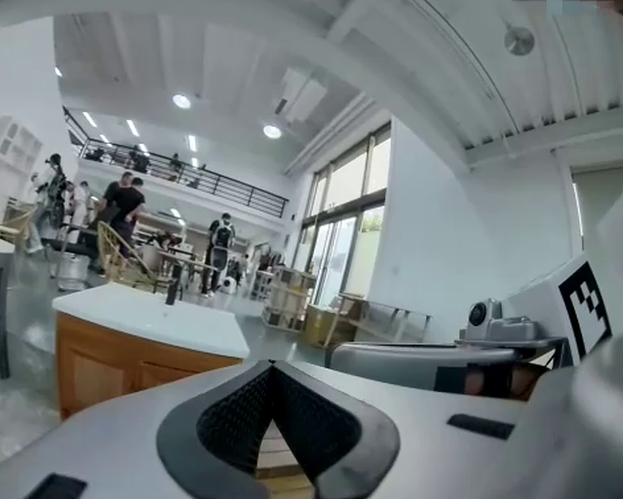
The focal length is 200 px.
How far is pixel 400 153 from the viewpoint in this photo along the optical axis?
296.3 centimetres

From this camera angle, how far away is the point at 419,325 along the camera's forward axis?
1821mm

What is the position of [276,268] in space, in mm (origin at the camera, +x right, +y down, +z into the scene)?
(-493, 273, 2793)

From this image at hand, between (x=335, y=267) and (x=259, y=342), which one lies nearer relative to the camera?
(x=259, y=342)

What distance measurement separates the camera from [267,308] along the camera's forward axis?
2748mm

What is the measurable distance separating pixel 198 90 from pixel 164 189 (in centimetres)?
285.3

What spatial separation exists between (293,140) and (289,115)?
106.8 cm

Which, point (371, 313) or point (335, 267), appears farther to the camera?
point (335, 267)

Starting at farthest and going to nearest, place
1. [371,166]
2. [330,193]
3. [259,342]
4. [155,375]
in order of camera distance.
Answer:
[330,193]
[371,166]
[259,342]
[155,375]

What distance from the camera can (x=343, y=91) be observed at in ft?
12.47

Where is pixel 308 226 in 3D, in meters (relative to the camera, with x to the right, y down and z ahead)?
(-0.083, -0.638, 5.506)

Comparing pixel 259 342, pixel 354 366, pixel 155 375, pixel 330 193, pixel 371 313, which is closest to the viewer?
pixel 354 366

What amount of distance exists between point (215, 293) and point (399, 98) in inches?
157.70

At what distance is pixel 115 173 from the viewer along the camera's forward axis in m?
3.63

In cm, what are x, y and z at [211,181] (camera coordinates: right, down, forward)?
(-292.4, -211.3, 536.3)

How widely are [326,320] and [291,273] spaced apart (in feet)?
2.62

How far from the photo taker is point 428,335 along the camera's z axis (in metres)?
1.90

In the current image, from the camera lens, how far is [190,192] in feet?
16.20

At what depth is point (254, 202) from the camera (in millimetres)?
5913

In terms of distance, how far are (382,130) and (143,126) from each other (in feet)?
20.43

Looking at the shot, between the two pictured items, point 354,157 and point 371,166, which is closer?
point 371,166

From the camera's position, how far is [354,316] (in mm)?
2531

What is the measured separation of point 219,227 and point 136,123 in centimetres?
462.6
